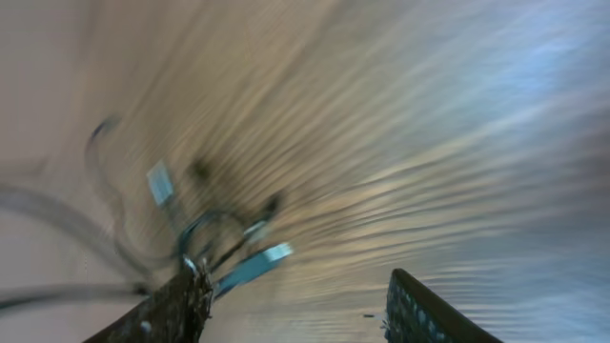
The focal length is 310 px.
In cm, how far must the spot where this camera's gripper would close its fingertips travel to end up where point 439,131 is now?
12.2

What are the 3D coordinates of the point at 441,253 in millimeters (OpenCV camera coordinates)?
(83, 50, 182)

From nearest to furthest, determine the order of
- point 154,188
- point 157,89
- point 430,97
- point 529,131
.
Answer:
point 529,131, point 430,97, point 157,89, point 154,188

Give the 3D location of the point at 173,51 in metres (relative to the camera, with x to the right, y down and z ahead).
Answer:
(-0.136, -0.125, 0.326)

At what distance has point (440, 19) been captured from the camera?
0.530ft

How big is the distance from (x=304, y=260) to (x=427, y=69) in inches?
6.69

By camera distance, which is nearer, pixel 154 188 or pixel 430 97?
pixel 430 97

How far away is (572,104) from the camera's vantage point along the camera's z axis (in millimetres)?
135

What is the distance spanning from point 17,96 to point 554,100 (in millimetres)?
747

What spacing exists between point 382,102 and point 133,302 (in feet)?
1.840

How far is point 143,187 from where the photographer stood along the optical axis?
0.431 meters

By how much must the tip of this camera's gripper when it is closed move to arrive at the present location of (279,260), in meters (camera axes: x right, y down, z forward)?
(-0.020, 0.046, 0.180)

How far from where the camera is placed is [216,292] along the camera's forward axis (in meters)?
0.353

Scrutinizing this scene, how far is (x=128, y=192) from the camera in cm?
47.0

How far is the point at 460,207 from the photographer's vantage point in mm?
171

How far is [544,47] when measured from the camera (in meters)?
0.137

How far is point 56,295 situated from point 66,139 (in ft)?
1.344

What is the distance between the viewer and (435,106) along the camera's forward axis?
0.171 meters

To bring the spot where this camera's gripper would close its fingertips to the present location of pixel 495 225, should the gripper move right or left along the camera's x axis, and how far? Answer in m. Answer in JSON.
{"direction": "right", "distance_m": 0.102}

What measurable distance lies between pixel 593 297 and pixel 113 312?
2.432 ft

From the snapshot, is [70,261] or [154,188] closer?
[154,188]

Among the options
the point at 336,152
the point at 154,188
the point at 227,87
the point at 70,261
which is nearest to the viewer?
the point at 336,152

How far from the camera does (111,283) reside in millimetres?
599

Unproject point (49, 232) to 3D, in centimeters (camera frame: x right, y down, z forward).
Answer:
(-65.0, 15.9, 78.6)

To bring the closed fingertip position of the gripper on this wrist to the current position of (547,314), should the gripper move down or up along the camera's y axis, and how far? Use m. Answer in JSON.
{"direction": "down", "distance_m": 0.038}

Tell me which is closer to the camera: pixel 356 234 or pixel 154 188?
pixel 356 234

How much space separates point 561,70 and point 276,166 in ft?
0.612
